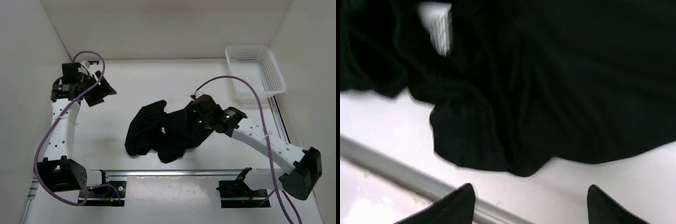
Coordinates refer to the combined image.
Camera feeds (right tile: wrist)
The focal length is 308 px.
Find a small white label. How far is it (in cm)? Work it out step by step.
Pixel: (435, 27)
Edges: (434, 3), (436, 52)
Apparent size = √((436 − 434)² + (52 − 3)²) = 49 px
Real size ≈ 4.1 cm
Distance from the camera = focal length × real size ÷ apparent size = 308 × 4.1 ÷ 49 = 25.8 cm
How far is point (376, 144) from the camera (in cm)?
35.8
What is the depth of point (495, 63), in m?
0.277
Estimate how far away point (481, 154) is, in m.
0.302
